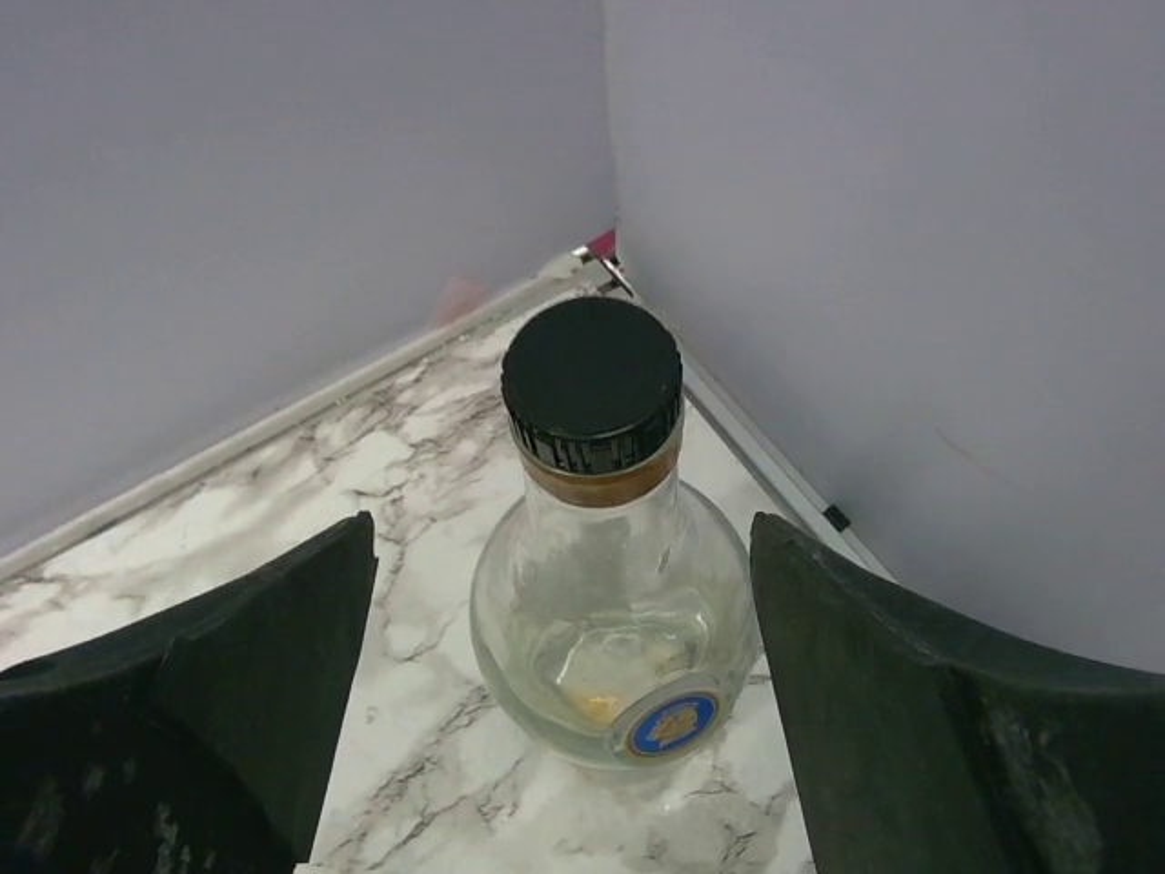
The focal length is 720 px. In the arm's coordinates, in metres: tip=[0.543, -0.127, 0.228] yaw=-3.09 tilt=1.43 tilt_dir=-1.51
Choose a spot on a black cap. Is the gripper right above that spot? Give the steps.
Black cap: at (592, 374)
Going straight down, the gripper lands at: (560, 535)
Offset right in the image: about 0.011 m
Offset up in the image: about 0.003 m
Image right, in the arm's axes = (cos(yaw), sin(yaw)) = (cos(-3.09), sin(-3.09)) = (-0.999, -0.052)
Image up, in the arm's axes = (-sin(yaw), cos(yaw)) = (0.052, -0.999)
Move = offset right * image right + offset up * image up = 0.011 * (-0.999, -0.052) + 0.003 * (0.052, -0.999) = (-0.011, -0.004) m
Goal = tip + move = (0.543, -0.127) + (-0.011, -0.004) = (0.532, -0.131) m
Length of the move = sqrt((-0.011)^2 + (-0.004)^2) = 0.012 m
Lined up (within 0.02 m)? 0.012 < 0.02, so yes
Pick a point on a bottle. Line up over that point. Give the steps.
Bottle: at (612, 618)
Going straight down, the gripper lands at: (560, 535)
Offset right in the image: about 0.009 m
Offset up in the image: about -0.009 m
Image right, in the arm's axes = (cos(yaw), sin(yaw)) = (cos(-3.09), sin(-3.09)) = (-0.999, -0.052)
Image up, in the arm's axes = (-sin(yaw), cos(yaw)) = (0.052, -0.999)
Move = offset right * image right + offset up * image up = 0.009 * (-0.999, -0.052) + (-0.009) * (0.052, -0.999) = (-0.009, 0.009) m
Goal = tip + move = (0.543, -0.127) + (-0.009, 0.009) = (0.534, -0.118) m
Length of the move = sqrt((-0.009)^2 + 0.009^2) = 0.013 m
Lined up already (within 0.02 m)? 0.013 < 0.02, so yes
